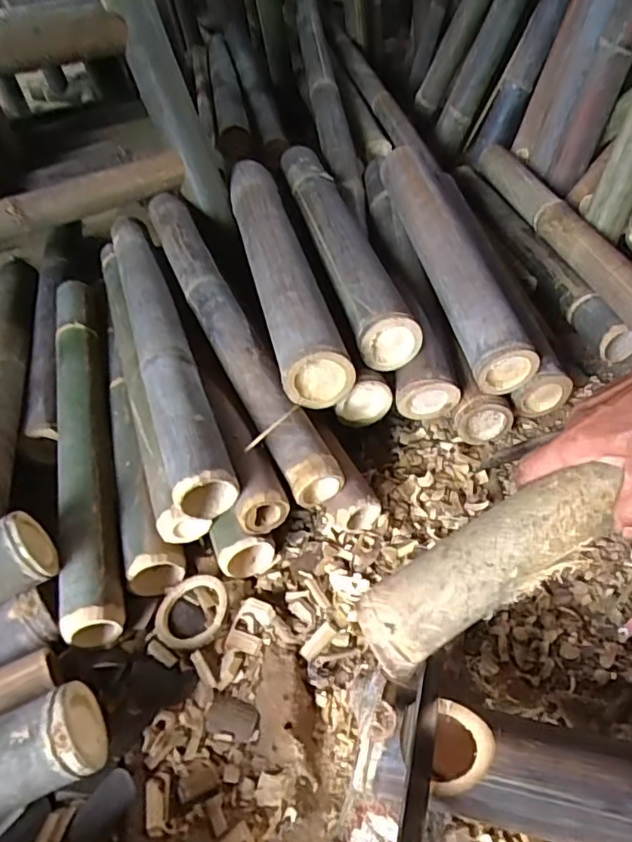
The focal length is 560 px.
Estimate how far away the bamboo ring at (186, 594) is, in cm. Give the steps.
Endpoints: (191, 576), (191, 651)
Actual size ≈ 8.1 cm
Size in pixels = 651 - 576 = 75 px
Depth = focal length × actual size / size in pixels = 560 × 8.1 / 75 = 60.5 cm
